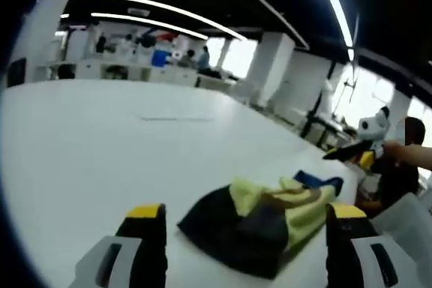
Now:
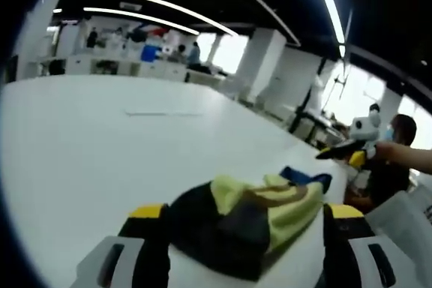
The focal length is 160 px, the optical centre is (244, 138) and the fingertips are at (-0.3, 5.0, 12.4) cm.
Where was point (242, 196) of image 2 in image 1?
[260, 198]
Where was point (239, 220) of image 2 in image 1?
[258, 222]
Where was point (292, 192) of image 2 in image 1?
[307, 195]
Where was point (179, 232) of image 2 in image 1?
[199, 232]
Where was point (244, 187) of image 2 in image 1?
[261, 190]
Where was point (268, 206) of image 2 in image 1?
[285, 208]
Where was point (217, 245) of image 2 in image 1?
[237, 245]
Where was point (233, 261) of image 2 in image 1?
[252, 259]
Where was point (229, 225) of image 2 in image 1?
[248, 226]
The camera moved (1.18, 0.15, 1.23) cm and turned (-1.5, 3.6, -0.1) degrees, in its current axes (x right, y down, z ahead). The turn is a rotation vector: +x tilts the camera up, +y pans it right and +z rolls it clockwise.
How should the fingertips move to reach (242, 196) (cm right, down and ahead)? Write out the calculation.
Match in image 1: (260, 198)
Lens distortion: small
Corrected for the turn = (260, 198) rotated by (1.5, -3.6, 0.1) degrees = (250, 193)
Parallax in x = 250 - 242 = 8 px, too small to triangulate
Depth ≈ 21.8 cm
Right of the camera ≈ -0.3 cm
Down from the camera ≈ 8.2 cm
Offset = (right, down, depth) - fingertips = (-0.3, 8.2, 21.8) - (-0.3, 5.0, 12.4) = (0.0, 3.2, 9.4) cm
Would the fingertips close on that exact spot? no
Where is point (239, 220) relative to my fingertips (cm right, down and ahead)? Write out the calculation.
Match in image 1: (258, 222)
Lens distortion: too large to triangulate
Depth ≈ 17.2 cm
Right of the camera ≈ -0.6 cm
Down from the camera ≈ 9.8 cm
Offset = (right, down, depth) - fingertips = (-0.6, 9.8, 17.2) - (-0.3, 5.0, 12.4) = (-0.3, 4.8, 4.8) cm
Would the fingertips close on that exact spot? no
